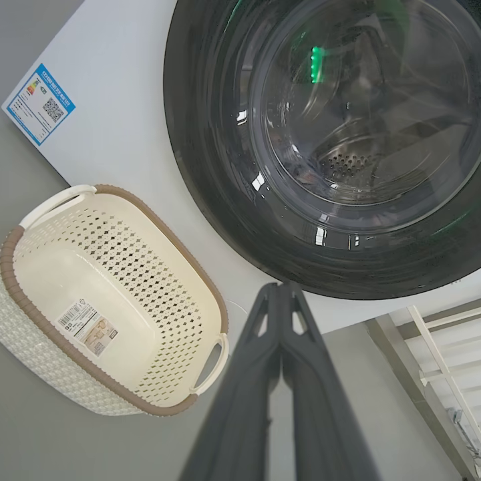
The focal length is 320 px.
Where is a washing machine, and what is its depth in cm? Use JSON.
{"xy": [377, 149], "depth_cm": 41.3}
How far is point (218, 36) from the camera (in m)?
0.334
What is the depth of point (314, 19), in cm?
34.7
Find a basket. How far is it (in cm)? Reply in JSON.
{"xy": [101, 304], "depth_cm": 47.8}
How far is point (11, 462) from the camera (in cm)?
32.2
